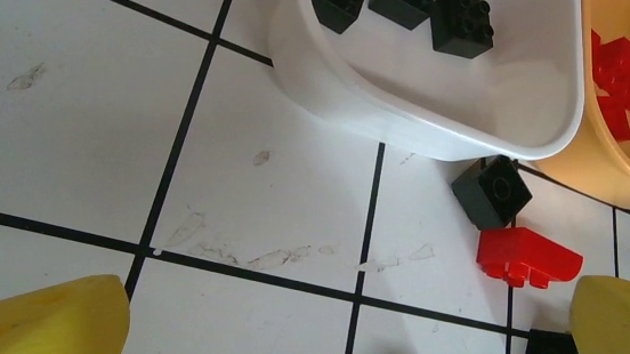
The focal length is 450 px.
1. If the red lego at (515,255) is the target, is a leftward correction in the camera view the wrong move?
yes
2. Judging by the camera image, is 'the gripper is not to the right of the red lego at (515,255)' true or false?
true
